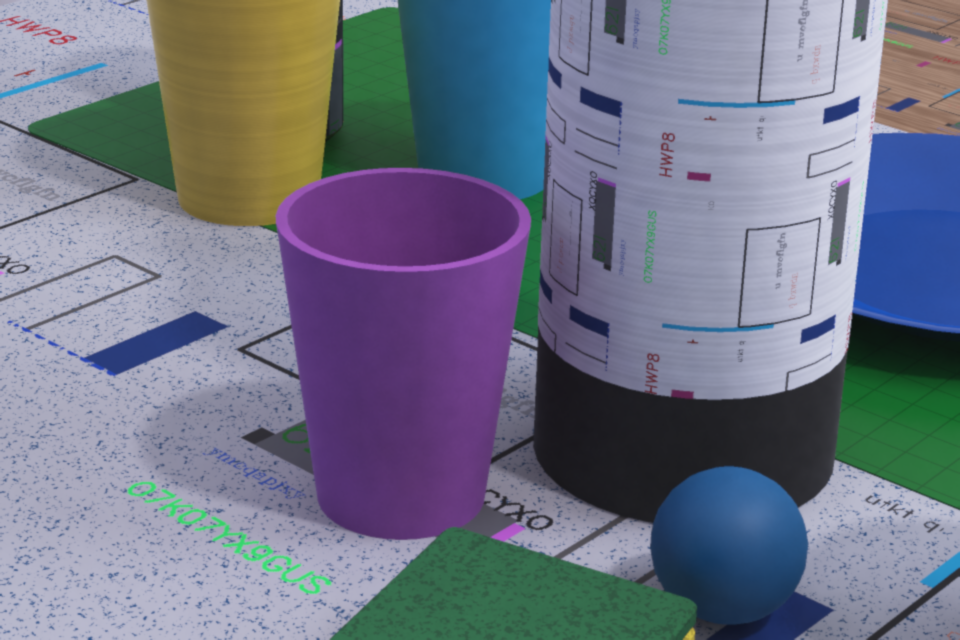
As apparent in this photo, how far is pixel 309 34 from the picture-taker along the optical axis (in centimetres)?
73.1

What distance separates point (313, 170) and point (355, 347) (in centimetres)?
22.8

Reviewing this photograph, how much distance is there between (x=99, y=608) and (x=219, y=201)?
239 mm

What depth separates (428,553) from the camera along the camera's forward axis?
1.733 ft

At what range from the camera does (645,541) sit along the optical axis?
1.907 ft

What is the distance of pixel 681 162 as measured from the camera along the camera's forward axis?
54.0 centimetres

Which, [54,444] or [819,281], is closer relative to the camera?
[819,281]

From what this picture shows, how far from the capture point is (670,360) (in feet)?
1.855

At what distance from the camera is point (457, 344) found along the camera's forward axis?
54.8 cm

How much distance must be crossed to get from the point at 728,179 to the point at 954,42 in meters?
2.912

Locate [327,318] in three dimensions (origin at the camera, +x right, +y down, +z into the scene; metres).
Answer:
(-0.039, 0.000, 0.547)

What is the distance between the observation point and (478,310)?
54.7 cm

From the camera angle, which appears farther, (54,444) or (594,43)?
(54,444)

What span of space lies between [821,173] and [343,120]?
0.338 metres

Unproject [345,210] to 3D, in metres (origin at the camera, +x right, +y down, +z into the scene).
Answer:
(-0.037, -0.030, 0.587)

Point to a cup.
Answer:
(402, 340)

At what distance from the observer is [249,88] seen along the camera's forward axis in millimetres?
730
